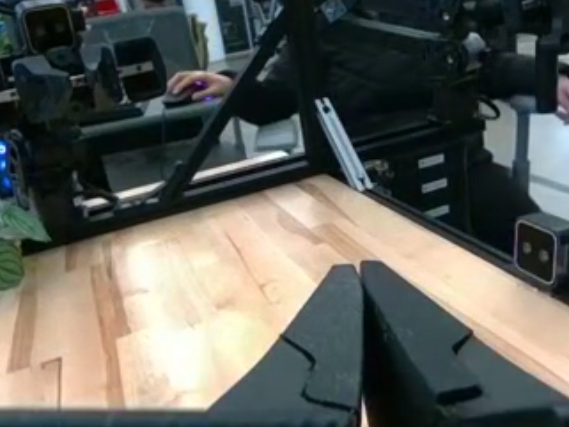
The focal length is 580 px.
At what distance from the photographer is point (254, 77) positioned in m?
0.756

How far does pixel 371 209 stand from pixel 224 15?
3.989 metres

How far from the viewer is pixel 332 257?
567mm

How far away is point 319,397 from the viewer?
0.198 ft

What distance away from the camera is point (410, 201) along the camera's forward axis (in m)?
0.881

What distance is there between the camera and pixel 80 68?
1.817 ft

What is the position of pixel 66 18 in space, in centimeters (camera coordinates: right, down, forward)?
(-21.4, -19.2, 55.9)

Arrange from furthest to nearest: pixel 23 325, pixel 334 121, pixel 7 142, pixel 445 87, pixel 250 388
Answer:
pixel 445 87 > pixel 334 121 > pixel 7 142 > pixel 23 325 > pixel 250 388

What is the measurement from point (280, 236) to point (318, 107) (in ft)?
0.771

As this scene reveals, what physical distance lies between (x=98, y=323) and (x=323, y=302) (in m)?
0.478

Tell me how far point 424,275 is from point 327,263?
9.9 centimetres

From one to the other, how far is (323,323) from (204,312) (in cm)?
44.1

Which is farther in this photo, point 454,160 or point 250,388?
point 454,160

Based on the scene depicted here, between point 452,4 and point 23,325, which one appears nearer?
point 23,325

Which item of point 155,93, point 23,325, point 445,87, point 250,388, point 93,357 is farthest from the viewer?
point 445,87

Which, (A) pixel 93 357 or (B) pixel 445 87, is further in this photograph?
(B) pixel 445 87

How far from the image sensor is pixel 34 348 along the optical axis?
1.646 feet

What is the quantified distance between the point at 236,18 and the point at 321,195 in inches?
152.62

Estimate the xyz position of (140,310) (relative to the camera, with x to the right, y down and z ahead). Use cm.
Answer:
(-13.1, 8.9, 53.4)

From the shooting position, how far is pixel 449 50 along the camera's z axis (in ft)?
2.762

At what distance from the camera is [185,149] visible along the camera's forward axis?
49.22 inches

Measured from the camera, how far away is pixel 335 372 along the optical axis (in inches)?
2.61

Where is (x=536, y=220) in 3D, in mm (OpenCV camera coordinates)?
(194, 5, 436)
